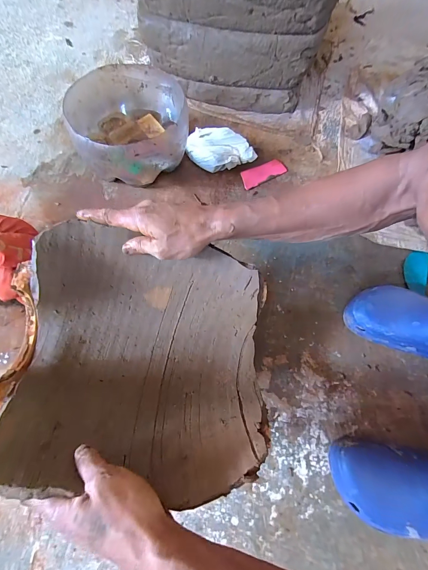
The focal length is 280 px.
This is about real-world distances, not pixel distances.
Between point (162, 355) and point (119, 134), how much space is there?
510 millimetres

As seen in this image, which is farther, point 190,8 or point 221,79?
point 221,79

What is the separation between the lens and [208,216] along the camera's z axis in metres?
0.339

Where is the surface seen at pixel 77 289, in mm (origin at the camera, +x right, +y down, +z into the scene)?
(-193, 8, 388)

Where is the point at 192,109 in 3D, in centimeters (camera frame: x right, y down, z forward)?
(-5.6, -43.9, 71.6)

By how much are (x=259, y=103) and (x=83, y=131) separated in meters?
0.429

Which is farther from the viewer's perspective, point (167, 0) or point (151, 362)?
point (167, 0)

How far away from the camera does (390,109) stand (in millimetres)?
695

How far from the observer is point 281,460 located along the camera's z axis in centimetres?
44.6

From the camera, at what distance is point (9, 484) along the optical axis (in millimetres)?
242

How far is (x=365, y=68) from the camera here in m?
0.814

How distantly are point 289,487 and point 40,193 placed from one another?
2.381 ft

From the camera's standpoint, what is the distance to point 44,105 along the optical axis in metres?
0.718

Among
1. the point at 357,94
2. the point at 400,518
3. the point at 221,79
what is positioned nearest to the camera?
the point at 400,518

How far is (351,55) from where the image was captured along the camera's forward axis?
2.754 ft

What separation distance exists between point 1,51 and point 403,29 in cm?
118.8

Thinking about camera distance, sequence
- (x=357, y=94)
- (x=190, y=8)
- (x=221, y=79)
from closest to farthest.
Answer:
(x=190, y=8) < (x=221, y=79) < (x=357, y=94)

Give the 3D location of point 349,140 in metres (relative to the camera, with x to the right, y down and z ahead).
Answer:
(0.321, -0.345, 0.710)

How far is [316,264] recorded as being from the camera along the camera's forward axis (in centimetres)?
58.5

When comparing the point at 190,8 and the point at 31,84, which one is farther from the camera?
the point at 31,84

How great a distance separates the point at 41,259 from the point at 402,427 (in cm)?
60.1

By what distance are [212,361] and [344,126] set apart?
0.672 metres

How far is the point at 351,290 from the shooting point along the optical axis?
56.5 cm
